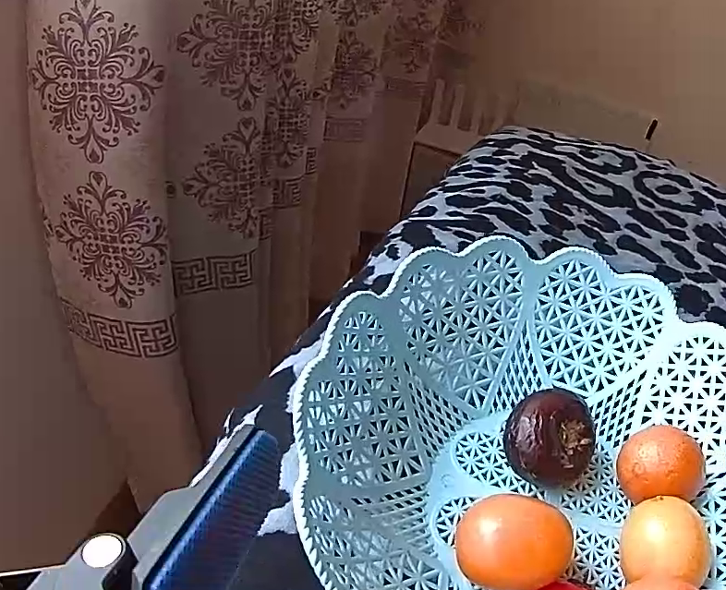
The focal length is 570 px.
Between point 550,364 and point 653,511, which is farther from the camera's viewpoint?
point 550,364

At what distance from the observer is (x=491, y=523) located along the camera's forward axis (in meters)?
0.178

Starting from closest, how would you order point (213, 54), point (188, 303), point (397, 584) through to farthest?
point (397, 584)
point (213, 54)
point (188, 303)

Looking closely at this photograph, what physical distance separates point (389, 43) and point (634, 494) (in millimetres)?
1123

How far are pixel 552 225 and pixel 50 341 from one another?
55.9 centimetres

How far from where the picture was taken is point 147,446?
702 millimetres

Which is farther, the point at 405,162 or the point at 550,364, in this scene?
the point at 405,162

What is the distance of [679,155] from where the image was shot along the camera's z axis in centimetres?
145.3

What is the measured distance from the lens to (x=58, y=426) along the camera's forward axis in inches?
25.10

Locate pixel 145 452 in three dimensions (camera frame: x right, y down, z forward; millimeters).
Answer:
(-301, 208, 710)

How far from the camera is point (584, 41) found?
4.669ft

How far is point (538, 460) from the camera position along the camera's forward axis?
0.678 feet

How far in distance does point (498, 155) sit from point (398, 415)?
293mm

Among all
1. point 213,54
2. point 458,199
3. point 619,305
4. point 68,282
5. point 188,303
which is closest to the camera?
point 619,305

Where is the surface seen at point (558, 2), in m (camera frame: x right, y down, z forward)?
(0.518, -0.838, 1.394)

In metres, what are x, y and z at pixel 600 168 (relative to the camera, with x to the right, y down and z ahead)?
(0.202, -0.110, 0.452)

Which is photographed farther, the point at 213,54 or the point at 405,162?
the point at 405,162

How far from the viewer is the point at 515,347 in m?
0.257

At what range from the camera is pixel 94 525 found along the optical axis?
0.746 m

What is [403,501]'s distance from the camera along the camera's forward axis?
20.9 centimetres

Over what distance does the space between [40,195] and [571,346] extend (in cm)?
51.8

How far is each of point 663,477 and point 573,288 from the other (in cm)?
10.0

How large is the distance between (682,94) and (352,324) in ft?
5.165
